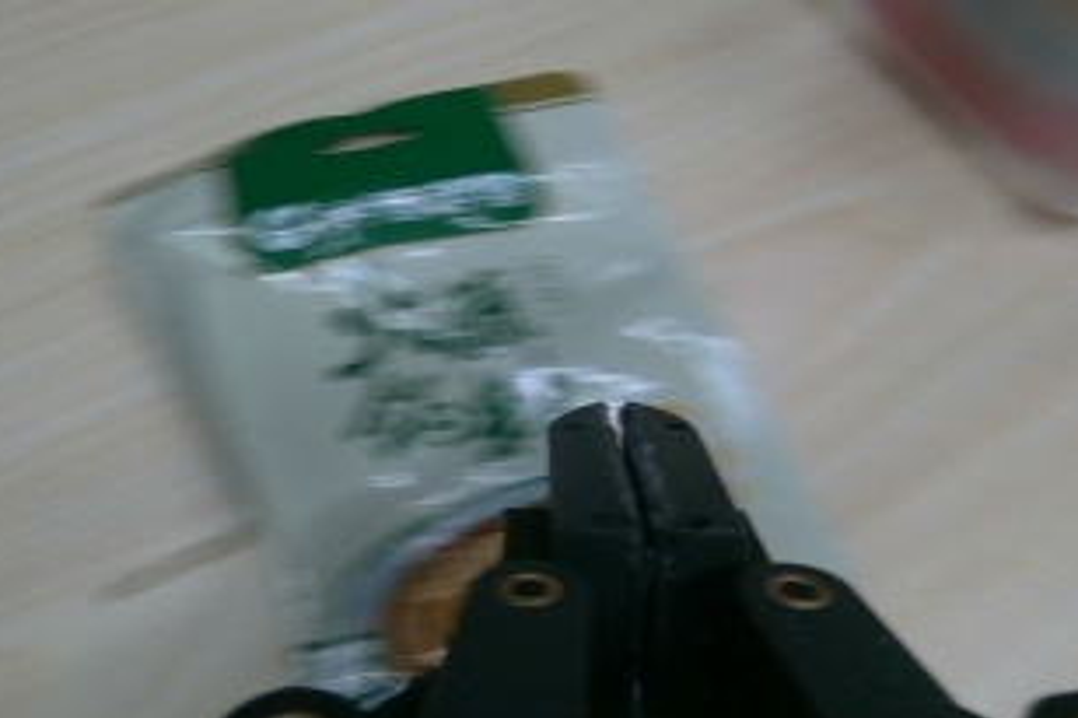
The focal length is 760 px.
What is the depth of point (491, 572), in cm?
7.7
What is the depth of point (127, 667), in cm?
14.9
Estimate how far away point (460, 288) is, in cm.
17.8
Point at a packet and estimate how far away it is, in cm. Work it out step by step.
Pixel: (407, 281)
Edge pixels: (238, 479), (686, 289)
Apparent span = sqrt((686 - 238)**2 + (479 - 289)**2) = 487 px
True span ~ 11.2 cm
Distance from the camera = focal length * true span / apparent span = 760 * 11.2 / 487 = 17.5 cm
